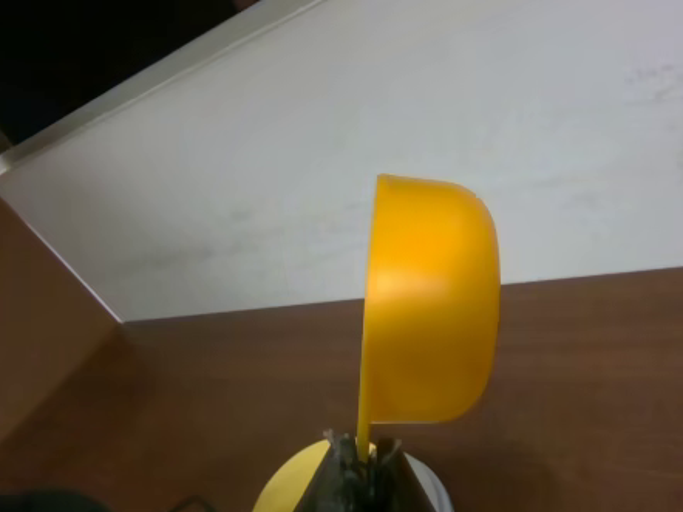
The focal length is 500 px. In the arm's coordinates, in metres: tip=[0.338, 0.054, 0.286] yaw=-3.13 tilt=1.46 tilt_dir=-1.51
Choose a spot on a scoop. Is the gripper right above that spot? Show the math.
Scoop: at (433, 273)
Going straight down, the gripper lands: below the picture
Gap right in the picture ≈ 0.023 m
Gap up in the picture ≈ 0.018 m
Picture right, in the arm's axes = (cos(yaw), sin(yaw)) = (cos(-3.13), sin(-3.13)) = (-1.000, -0.012)
Picture up, in the arm's axes = (-sin(yaw), cos(yaw)) = (0.012, -1.000)
Move = gap right · picture right + gap up · picture up = 0.023 · (-1.000, -0.012) + 0.018 · (0.012, -1.000) = (-0.023, -0.018) m
New position = tip + move = (0.338, 0.054) + (-0.023, -0.018) = (0.315, 0.036) m
Length of the move = √((-0.023)² + (-0.018)²) = 0.029 m
Lined up (within 0.02 m)? 0.029 ≥ 0.02, so no
